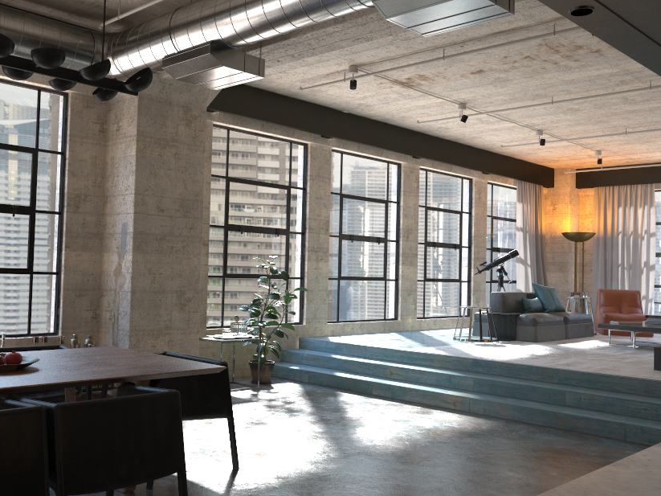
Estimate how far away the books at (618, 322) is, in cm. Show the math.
Opposite edges: (609, 322), (642, 321)
Real span ≈ 45.5 cm
Span in the image = √((642 - 609)² + (322 - 321)²) = 33 px
Focal length ≈ 710 px
Distance from the camera = focal length · real span / span in the image = 710 · 45.5 / 33 = 978.9 cm
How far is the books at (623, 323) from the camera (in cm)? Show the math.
Opposite edges: (607, 322), (643, 322)
Real span ≈ 49.5 cm
Span in the image = 643 - 607 = 36 px
Distance from the camera = focal length · real span / span in the image = 710 · 49.5 / 36 = 976.2 cm
